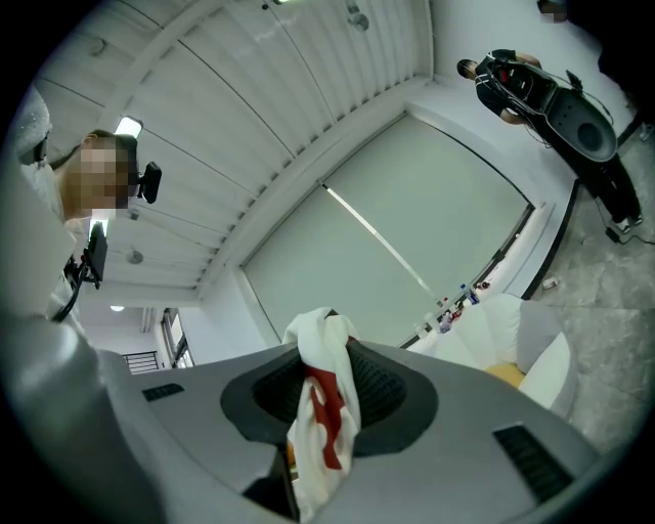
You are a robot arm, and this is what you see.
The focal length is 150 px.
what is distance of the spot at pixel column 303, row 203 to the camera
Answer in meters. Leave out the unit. 2.13
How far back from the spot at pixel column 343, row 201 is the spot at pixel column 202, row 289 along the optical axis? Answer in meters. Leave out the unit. 0.47
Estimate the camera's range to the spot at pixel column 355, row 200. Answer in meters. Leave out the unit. 1.83
